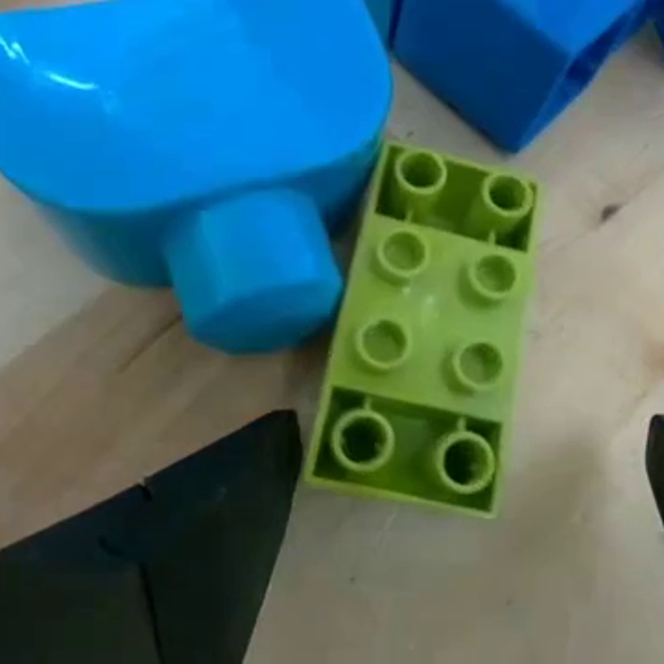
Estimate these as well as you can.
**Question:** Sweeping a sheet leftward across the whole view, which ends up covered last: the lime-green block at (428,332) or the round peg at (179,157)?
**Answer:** the round peg

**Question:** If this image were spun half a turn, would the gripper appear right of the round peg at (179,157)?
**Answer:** no

